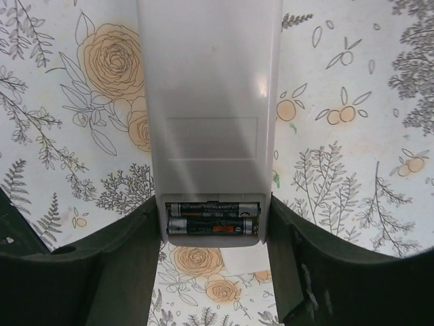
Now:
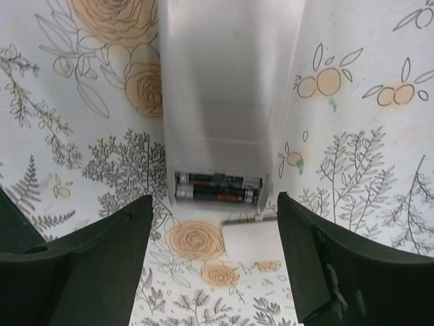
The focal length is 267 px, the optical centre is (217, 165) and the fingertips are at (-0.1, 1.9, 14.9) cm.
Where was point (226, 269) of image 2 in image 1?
[228, 284]
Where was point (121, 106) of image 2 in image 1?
[125, 145]
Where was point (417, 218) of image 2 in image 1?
[388, 217]
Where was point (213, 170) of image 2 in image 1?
[206, 195]
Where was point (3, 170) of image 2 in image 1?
[31, 208]
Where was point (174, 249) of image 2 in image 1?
[179, 268]
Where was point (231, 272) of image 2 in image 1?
[233, 286]
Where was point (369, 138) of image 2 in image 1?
[329, 152]
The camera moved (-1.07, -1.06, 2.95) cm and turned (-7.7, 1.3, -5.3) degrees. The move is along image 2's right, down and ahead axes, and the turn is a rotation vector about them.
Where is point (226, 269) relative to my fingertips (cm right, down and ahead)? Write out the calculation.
Match in image 1: (228, 284)
Lens distortion: small
Corrected for the turn = (228, 284) rotated by (7.7, -1.3, 5.3) degrees = (213, 243)
Parallax in y = 243 - 269 = -26 px
Pixels from centre = 243 - 165 = 78 px
Depth = (focal length · move down - pixels from centre · move ahead) / parallax = (267 · (-1.06) - 78 · 2.95) / (-26) = (-283.02 - 230.1) / (-26) = -513.12 / (-26) = 19.7 cm
Right of the camera = (x - centre x) · depth / focal length = (226 - 217) · 19.7 / 267 = 0.7 cm
Down from the camera = (y - centre y) · depth / focal length = (269 - 165) · 19.7 / 267 = 7.7 cm
Offset = (right, down, depth) - fingertips = (0.7, 7.7, 19.7) - (-0.1, 1.9, 14.9) = (0.8, 5.8, 4.8) cm
Would the fingertips close on that exact spot? no
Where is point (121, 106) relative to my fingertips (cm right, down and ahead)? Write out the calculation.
Match in image 1: (125, 145)
Lens distortion: small
Corrected for the turn = (125, 145) rotated by (7.7, -1.3, 5.3) degrees = (120, 99)
Parallax in y = 99 - 106 = -7 px, too small to triangulate
Depth ≈ 13.2 cm
Right of the camera = (x - centre x) · depth / focal length = (121 - 217) · 13.2 / 267 = -4.7 cm
Down from the camera = (y - centre y) · depth / focal length = (106 - 165) · 13.2 / 267 = -2.9 cm
Offset = (right, down, depth) - fingertips = (-4.7, -2.9, 13.2) - (-0.1, 1.9, 14.9) = (-4.6, -4.8, -1.7) cm
Would the fingertips close on that exact spot? no
